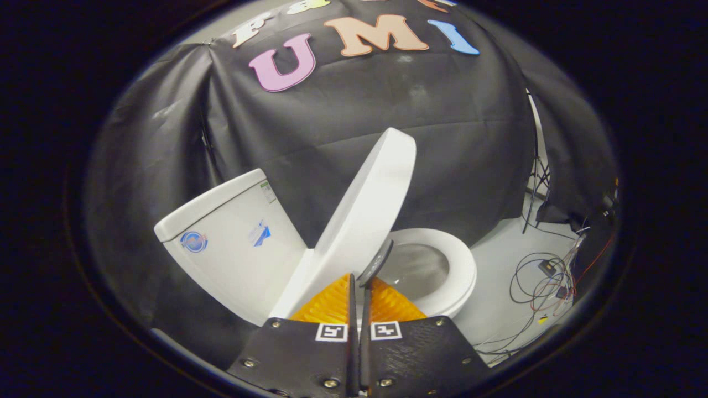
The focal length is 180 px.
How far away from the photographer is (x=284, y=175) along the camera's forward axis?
74.3 centimetres

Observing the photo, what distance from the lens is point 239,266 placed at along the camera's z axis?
29.9 centimetres

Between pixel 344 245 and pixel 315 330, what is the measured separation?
0.245 feet

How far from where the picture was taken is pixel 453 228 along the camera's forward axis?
739 mm

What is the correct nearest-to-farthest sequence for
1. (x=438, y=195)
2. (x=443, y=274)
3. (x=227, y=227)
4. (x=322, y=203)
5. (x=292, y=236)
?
1. (x=227, y=227)
2. (x=443, y=274)
3. (x=292, y=236)
4. (x=438, y=195)
5. (x=322, y=203)

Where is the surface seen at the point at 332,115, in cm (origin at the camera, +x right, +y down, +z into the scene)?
(-10.2, -39.7, 60.3)

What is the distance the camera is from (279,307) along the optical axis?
35.1 cm

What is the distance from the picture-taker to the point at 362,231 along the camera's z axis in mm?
128

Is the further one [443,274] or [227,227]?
[443,274]

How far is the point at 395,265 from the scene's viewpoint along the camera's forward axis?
1.608ft

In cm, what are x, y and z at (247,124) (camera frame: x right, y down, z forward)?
(-51.1, -43.3, 63.4)

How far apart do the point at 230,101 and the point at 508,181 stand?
1.380 metres

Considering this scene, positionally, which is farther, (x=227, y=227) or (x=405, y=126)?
(x=405, y=126)

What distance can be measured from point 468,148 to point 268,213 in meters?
0.734

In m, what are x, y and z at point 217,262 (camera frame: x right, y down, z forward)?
(-0.267, 0.121, 0.249)

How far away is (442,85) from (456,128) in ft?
0.679

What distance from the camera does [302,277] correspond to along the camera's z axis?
0.468 m

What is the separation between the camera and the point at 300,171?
72.4 centimetres

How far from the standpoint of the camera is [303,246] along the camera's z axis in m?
0.586

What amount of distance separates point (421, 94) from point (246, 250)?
0.773 m

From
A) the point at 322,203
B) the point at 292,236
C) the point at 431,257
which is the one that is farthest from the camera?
the point at 322,203

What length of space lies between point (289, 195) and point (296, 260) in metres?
0.384

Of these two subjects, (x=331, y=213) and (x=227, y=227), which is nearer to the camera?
(x=227, y=227)
